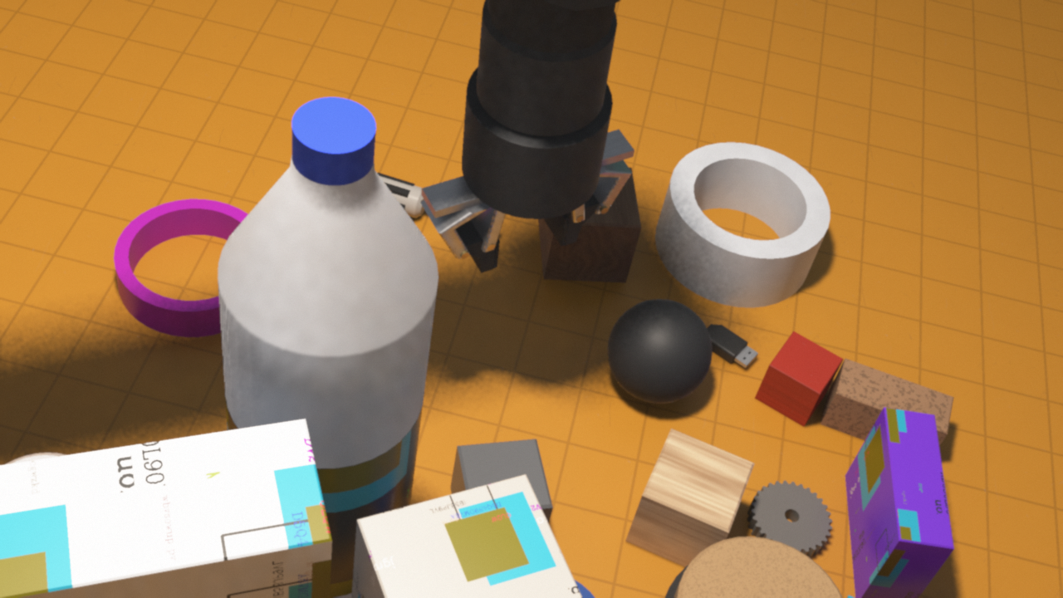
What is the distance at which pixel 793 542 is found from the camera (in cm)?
74.3

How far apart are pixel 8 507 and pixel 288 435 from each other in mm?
101

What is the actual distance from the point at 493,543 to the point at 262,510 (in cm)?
9.0

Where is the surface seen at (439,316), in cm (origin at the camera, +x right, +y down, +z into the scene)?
(-5.8, 1.1, 82.9)

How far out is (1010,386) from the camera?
85.6 cm

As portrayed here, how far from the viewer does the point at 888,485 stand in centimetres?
71.1

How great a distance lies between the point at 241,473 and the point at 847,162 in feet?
2.035

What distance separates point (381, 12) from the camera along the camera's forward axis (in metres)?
1.021

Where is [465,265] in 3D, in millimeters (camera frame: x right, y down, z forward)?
(-43, -22, 861)

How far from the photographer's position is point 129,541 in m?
0.465

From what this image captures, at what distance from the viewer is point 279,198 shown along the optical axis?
49.4 cm

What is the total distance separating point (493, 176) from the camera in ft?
2.104

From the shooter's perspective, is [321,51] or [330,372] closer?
[330,372]

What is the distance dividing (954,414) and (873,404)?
0.080 metres

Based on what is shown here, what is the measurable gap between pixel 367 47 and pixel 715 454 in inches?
17.38

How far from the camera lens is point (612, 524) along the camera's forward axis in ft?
2.450

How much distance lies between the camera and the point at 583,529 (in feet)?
2.435

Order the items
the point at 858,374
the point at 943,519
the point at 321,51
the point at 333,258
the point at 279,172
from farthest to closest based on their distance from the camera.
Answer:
the point at 321,51
the point at 279,172
the point at 858,374
the point at 943,519
the point at 333,258

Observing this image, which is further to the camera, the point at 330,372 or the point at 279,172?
the point at 279,172

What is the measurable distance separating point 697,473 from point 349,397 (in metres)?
0.256

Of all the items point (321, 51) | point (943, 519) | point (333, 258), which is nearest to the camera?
point (333, 258)

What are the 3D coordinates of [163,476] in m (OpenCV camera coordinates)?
(-0.135, 0.065, 0.484)
